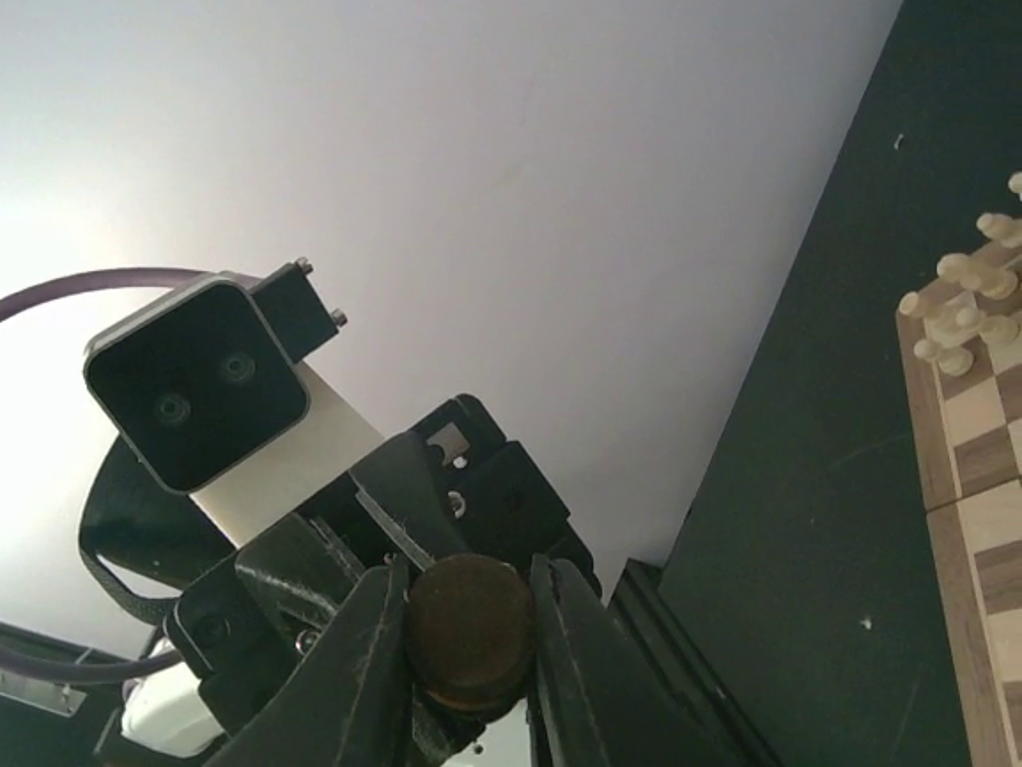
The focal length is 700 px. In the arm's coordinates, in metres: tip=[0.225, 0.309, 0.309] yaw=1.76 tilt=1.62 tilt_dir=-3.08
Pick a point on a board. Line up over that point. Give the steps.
Board: at (964, 417)
Spot straight below the gripper: right of the picture
Offset right in the picture: about 0.018 m (measured in the arm's xy plane; from this camera angle, the point appears left of the landing spot)
Offset up in the picture: about 0.261 m
Picture right, in the arm's axes = (cos(yaw), sin(yaw)) = (cos(1.76), sin(1.76)) = (-0.188, 0.982)
Picture up, in the arm's axes = (-sin(yaw), cos(yaw)) = (-0.982, -0.188)
Move = offset right * picture right + offset up * picture up = 0.018 * (-0.188, 0.982) + 0.261 * (-0.982, -0.188) = (-0.260, -0.031) m
Goal = tip + move = (0.225, 0.309) + (-0.260, -0.031) = (-0.035, 0.278) m
Distance to move = sqrt((-0.260)^2 + (-0.031)^2) = 0.262 m
Lined up before moving (within 0.02 m)? 0.262 >= 0.02, so no
